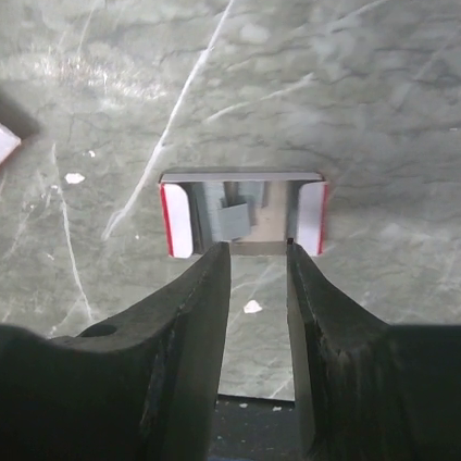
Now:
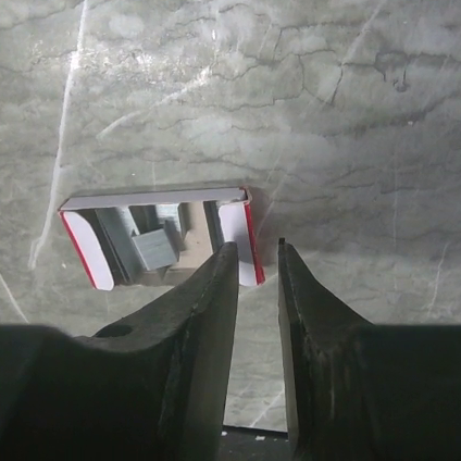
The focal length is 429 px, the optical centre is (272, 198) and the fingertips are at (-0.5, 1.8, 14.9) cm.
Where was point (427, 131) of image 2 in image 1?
out of view
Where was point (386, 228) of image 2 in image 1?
[422, 212]
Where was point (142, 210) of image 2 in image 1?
[230, 186]
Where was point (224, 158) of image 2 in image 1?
[307, 147]
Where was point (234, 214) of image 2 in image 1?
[313, 192]
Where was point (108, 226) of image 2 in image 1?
[198, 199]
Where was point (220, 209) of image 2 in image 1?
[302, 187]
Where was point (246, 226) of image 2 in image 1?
[321, 203]
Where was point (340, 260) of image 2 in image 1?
[382, 238]
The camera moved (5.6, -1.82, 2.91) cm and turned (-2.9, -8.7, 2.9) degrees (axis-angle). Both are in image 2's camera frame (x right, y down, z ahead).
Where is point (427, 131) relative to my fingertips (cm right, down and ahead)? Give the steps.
Same point in image 1: out of view, so can't triangulate
Estimated depth: about 13.2 cm
Right of the camera = (x - centre x) * depth / focal length = (427 - 272) * 13.2 / 429 = 4.8 cm
Down from the camera = (y - centre y) * depth / focal length = (131 - 198) * 13.2 / 429 = -2.1 cm
From the fingertips = (right, down, depth) - fingertips = (4.8, -2.1, 13.2) - (-0.5, 1.8, 14.9) = (5.3, -3.9, -1.7) cm
Between the fingers? no
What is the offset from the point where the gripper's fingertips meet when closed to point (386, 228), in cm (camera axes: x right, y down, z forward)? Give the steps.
Same point in image 1: (422, 212)
Lens distortion: small
With the camera's turn undone = (422, 212) rotated by (2.9, 8.7, -2.9) degrees = (500, 181)
Disparity in x = 500 - 386 = 114 px
Pixels from centre = 500 - 272 = 228 px
Depth = (focal length * move right - pixels from centre * move ahead) / disparity = (429 * 5.6 - 228 * 2.91) / 114 = (2402.4 - 663.48) / 114 = 1738.92 / 114 = 15.3 cm
Right of the camera = (x - centre x) * depth / focal length = (386 - 272) * 15.3 / 429 = 4.1 cm
Down from the camera = (y - centre y) * depth / focal length = (228 - 198) * 15.3 / 429 = 1.1 cm
From the fingertips = (right, down, depth) - fingertips = (4.1, 1.1, 15.3) - (-0.5, 1.8, 14.9) = (4.6, -0.7, 0.4) cm
Between the fingers? maybe
